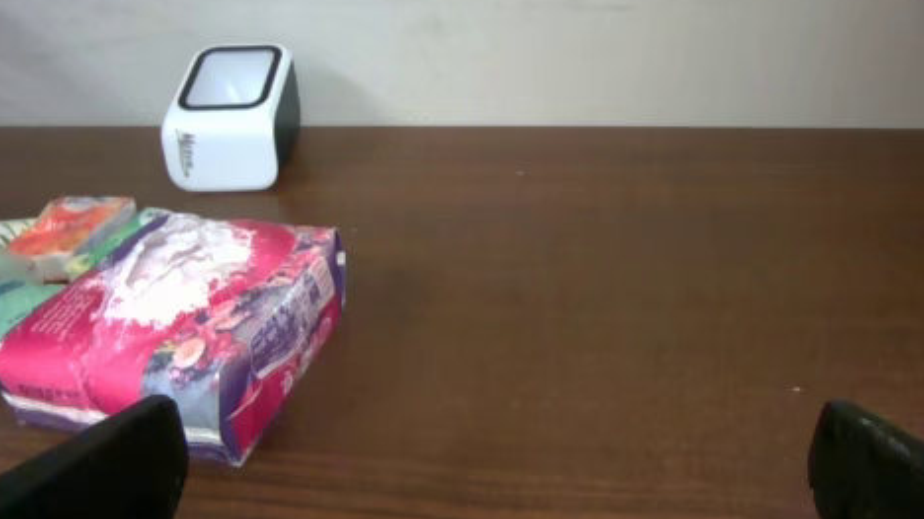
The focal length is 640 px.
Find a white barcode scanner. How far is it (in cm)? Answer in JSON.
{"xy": [233, 117], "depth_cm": 50.3}
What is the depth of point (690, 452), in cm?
29.3
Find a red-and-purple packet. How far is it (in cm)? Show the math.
Location: (194, 320)
Opposite edges: (51, 299), (314, 353)
Apparent span = sqrt((314 - 51)**2 + (353 - 299)**2) = 268 px
True span ~ 12.7 cm
Distance from the camera = focal length * true span / apparent span = 640 * 12.7 / 268 = 30.3 cm
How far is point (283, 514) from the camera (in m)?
0.271
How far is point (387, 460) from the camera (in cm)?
29.4
